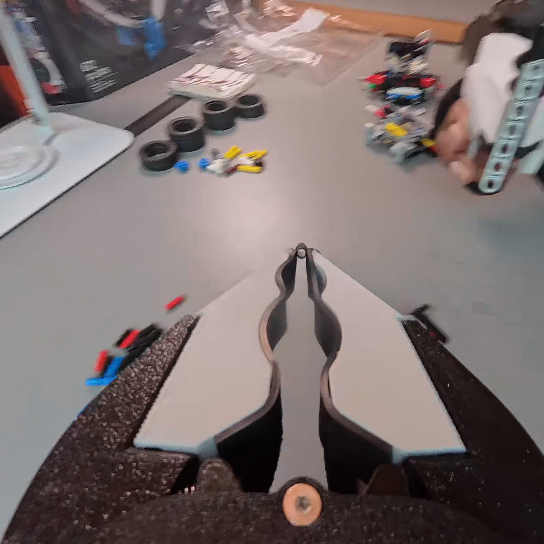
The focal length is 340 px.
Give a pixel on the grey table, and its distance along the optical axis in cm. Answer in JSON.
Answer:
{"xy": [380, 278], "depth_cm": 27.2}

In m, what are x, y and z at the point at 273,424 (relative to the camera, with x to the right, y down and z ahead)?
(0.001, 0.034, 0.074)

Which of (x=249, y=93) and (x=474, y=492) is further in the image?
(x=249, y=93)

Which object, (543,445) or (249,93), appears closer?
(543,445)

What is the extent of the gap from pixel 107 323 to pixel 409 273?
24.4 centimetres

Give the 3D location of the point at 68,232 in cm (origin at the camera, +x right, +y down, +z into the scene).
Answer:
(-19.0, -3.6, 34.1)

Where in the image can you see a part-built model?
[401,100]

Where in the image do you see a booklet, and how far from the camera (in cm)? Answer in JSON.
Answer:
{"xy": [211, 80], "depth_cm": 51.8}

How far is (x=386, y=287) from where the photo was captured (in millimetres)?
265

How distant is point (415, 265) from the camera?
27.7cm

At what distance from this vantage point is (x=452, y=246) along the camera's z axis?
28.6 cm

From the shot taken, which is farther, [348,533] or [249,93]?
[249,93]

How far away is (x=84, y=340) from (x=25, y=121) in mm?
374

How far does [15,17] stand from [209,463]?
578 mm

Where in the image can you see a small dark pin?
[301,252]

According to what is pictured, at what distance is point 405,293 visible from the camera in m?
0.259

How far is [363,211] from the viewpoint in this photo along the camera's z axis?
325 mm

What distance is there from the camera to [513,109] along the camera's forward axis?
14.1 centimetres

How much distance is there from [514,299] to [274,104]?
15.31 inches

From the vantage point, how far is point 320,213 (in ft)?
1.079

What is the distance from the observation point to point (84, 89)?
508mm
